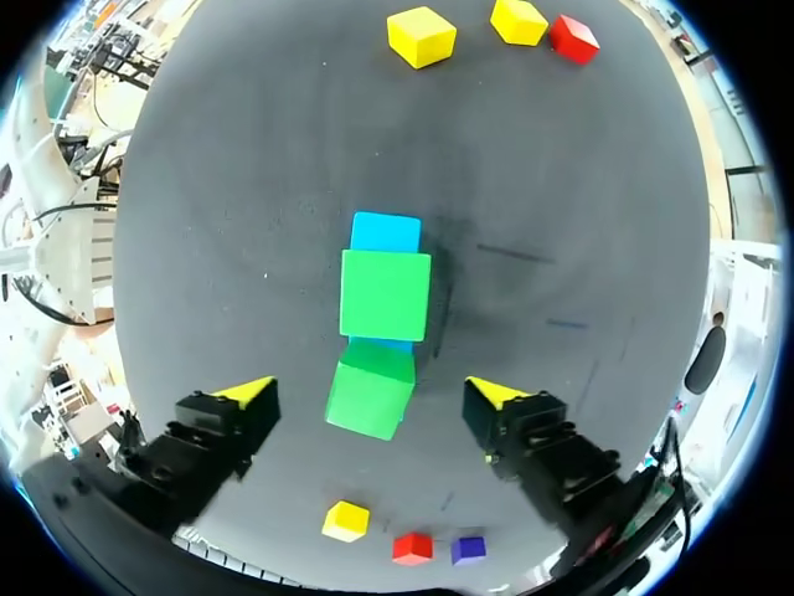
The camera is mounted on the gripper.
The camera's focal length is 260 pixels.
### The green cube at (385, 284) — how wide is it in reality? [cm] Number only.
2.8

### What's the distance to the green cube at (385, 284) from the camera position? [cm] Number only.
8.6

